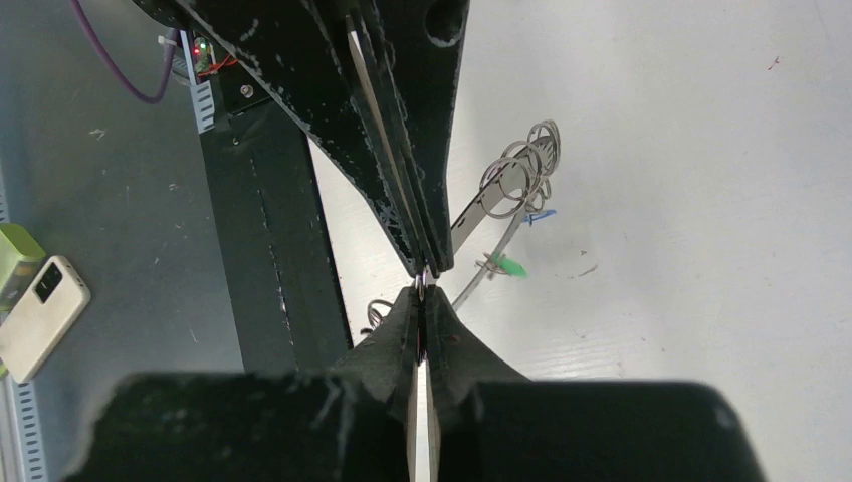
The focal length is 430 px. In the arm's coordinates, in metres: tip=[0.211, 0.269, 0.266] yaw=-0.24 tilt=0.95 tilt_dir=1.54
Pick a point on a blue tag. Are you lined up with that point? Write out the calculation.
Blue tag: pixel (540, 216)
Going straight down, the gripper lands at: (506, 275)
Error right in the picture ≈ 0.030 m
Error up in the picture ≈ 0.053 m
Picture right, in the arm's axes = (cos(yaw), sin(yaw)) = (cos(-0.24), sin(-0.24)) = (0.971, -0.238)
Picture up, in the arm's axes = (-sin(yaw), cos(yaw)) = (0.238, 0.971)
Move = error right × picture right + error up × picture up = 0.030 × (0.971, -0.238) + 0.053 × (0.238, 0.971) = (0.042, 0.044) m
New position = tip + move = (0.211, 0.269) + (0.042, 0.044) = (0.253, 0.313) m
Distance to move = √(0.042² + 0.044²) = 0.061 m
Lined up (within 0.02 m)? 0.061 ≥ 0.02, so no
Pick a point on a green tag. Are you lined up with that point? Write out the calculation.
Green tag: pixel (512, 267)
Going straight down, the gripper lands at: (506, 275)
Error right in the picture ≈ 0.006 m
Error up in the picture ≈ 0.007 m
Picture right, in the arm's axes = (cos(yaw), sin(yaw)) = (cos(-0.24), sin(-0.24)) = (0.971, -0.238)
Picture up, in the arm's axes = (-sin(yaw), cos(yaw)) = (0.238, 0.971)
Move = error right × picture right + error up × picture up = 0.006 × (0.971, -0.238) + 0.007 × (0.238, 0.971) = (0.007, 0.005) m
New position = tip + move = (0.211, 0.269) + (0.007, 0.005) = (0.218, 0.274) m
Distance to move = √(0.007² + 0.005²) = 0.009 m
Lined up (within 0.02 m)? 0.009 < 0.02, so yes
